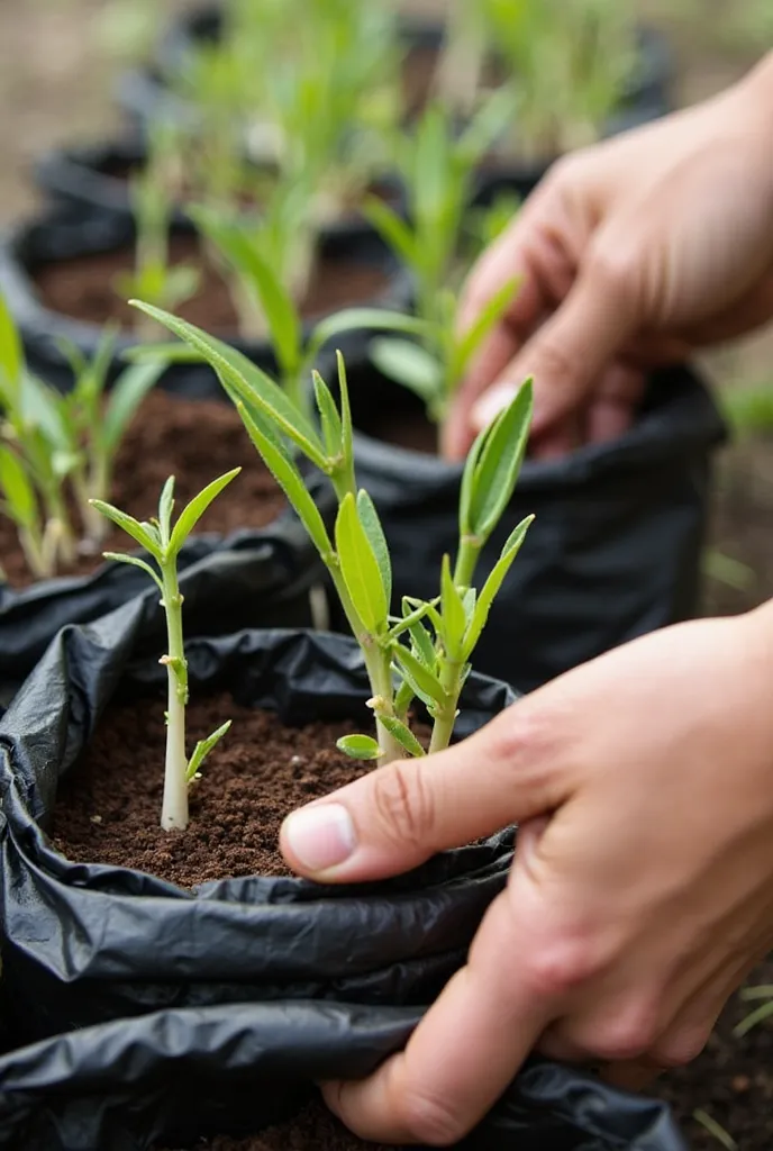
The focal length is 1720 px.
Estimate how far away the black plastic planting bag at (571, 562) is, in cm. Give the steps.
Edge pixels: (353, 441), (724, 441)
True size ≈ 12.8 cm
Size in the image = 724 − 353 = 371 px
Distance = focal length × true size / size in the image = 1720 × 12.8 / 371 = 59.3 cm
